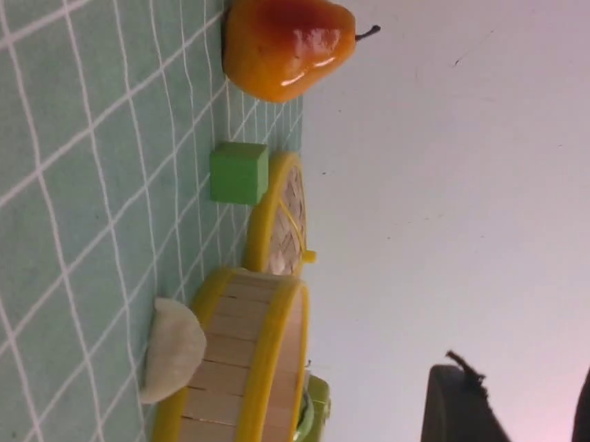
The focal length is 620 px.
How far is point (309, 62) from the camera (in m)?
0.417
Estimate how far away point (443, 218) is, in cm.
83.5
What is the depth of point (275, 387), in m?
0.588
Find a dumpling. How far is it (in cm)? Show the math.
Location: (173, 350)
Edge pixels: (147, 349), (202, 358)
Apparent size = sqrt((202 - 147)**2 + (358 - 349)**2) = 56 px
True size ~ 3.3 cm
Depth = focal length * true size / apparent size = 620 * 3.3 / 56 = 36.5 cm
